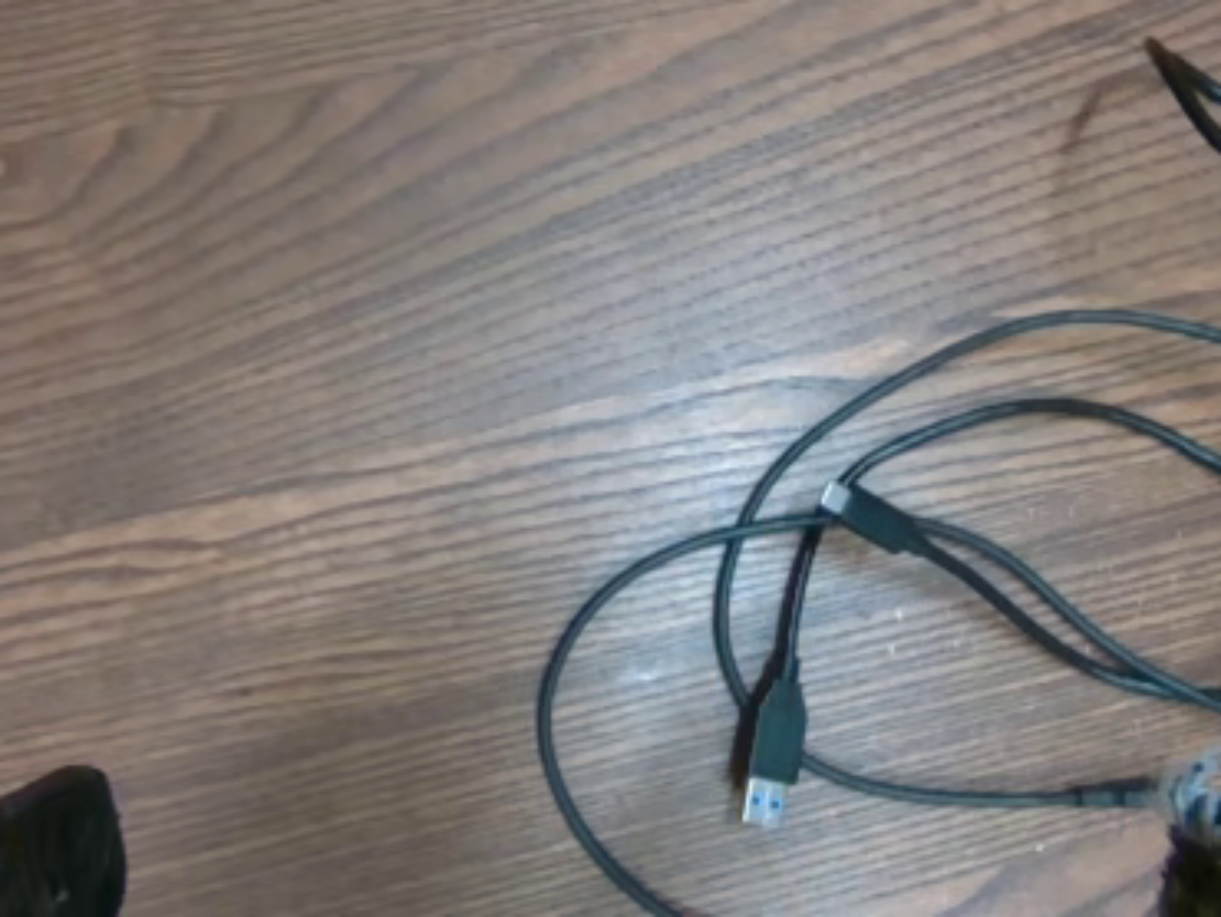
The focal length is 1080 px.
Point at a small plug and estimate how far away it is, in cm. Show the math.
Position in the image: (777, 720)
Edges: (766, 827), (785, 679)
Span in pixels = √((785 − 766)² + (827 − 679)²) = 149 px
Real span ≈ 4.1 cm
Depth = focal length × real span / span in pixels = 1080 × 4.1 / 149 = 29.7 cm
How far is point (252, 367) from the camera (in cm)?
32.4
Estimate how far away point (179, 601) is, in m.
0.31
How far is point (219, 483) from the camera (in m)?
0.32
